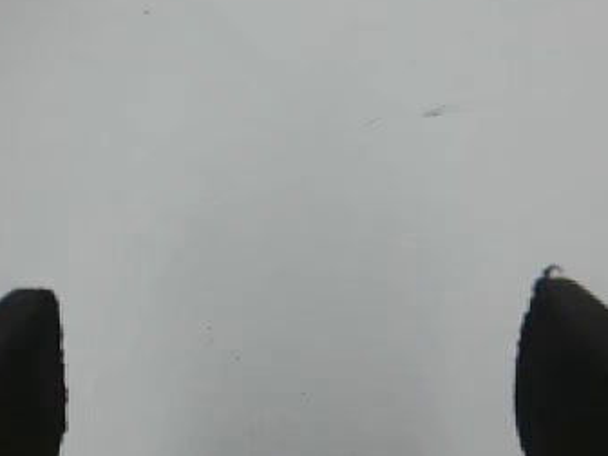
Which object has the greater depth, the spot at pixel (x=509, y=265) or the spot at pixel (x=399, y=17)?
The spot at pixel (x=399, y=17).
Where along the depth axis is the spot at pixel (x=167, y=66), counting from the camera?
420 millimeters.
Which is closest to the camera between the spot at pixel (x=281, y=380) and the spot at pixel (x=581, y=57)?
The spot at pixel (x=281, y=380).
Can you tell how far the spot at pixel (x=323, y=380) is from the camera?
350 millimeters.
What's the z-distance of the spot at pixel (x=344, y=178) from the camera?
397 millimeters.
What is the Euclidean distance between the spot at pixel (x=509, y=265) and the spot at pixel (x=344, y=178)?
81 millimeters.
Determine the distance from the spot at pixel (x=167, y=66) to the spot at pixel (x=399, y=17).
121 millimeters.
